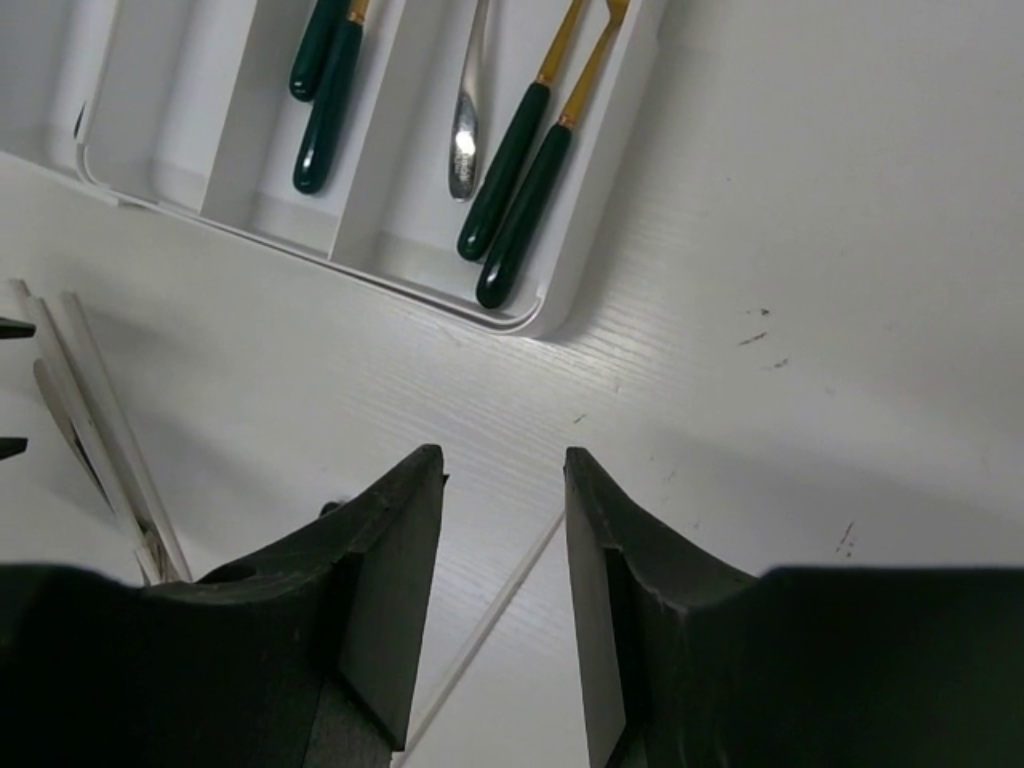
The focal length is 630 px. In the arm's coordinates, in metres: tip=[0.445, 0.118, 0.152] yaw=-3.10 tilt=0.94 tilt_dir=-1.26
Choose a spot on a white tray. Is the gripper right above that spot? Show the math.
White tray: at (194, 127)
Where the gripper would land: (619, 429)
Gap right in the picture ~ -0.234 m
Gap up in the picture ~ 0.162 m
Picture right, in the arm's axes = (cos(yaw), sin(yaw)) = (cos(-3.10), sin(-3.10)) = (-0.999, -0.042)
Picture up, in the arm's axes = (-sin(yaw), cos(yaw)) = (0.042, -0.999)
Move = gap right * picture right + gap up * picture up = -0.234 * (-0.999, -0.042) + 0.162 * (0.042, -0.999) = (0.241, -0.152) m
Goal = tip + move = (0.445, 0.118) + (0.241, -0.152) = (0.686, -0.034) m
Distance to move = sqrt(0.241**2 + (-0.152)**2) = 0.285 m
Lined up (within 0.02 m)? 0.285 >= 0.02, so no
